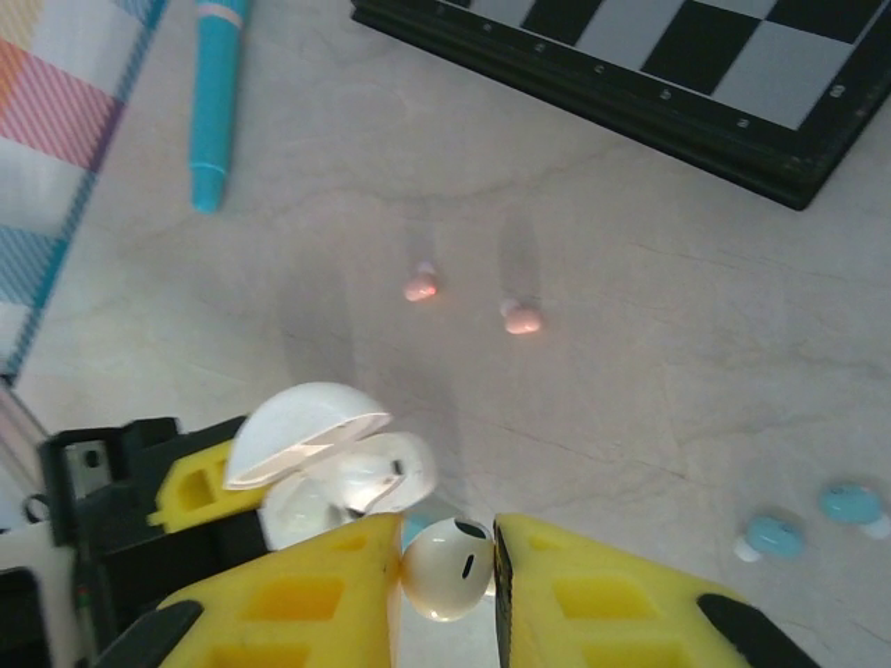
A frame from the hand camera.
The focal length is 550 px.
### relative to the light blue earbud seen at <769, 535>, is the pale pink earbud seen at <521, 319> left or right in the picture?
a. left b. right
a.

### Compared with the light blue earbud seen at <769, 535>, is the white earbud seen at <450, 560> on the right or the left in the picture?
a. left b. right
a.

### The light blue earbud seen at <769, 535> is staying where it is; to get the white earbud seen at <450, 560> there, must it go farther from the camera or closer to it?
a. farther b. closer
a.

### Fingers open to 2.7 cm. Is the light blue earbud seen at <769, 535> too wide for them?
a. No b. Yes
a.

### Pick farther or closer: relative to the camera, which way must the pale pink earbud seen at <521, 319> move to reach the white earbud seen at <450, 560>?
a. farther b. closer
b.

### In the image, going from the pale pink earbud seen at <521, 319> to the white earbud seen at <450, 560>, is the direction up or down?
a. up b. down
b.

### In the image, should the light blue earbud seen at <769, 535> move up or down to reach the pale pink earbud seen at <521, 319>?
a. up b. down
a.

